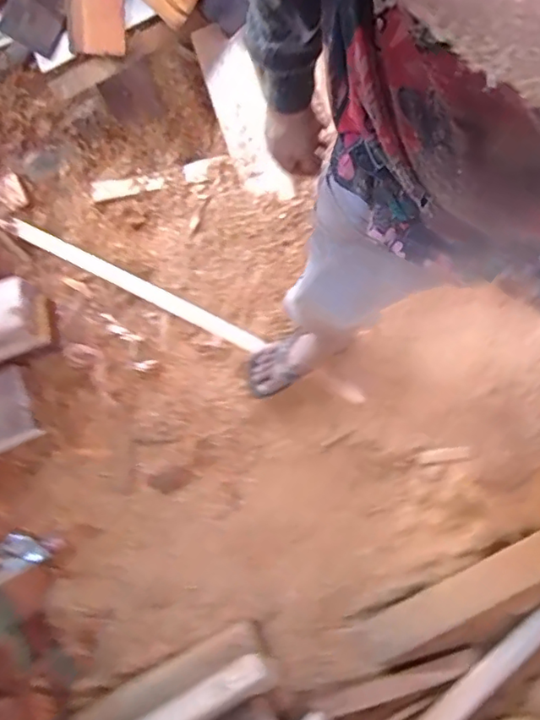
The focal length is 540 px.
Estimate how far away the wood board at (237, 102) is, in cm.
130.1
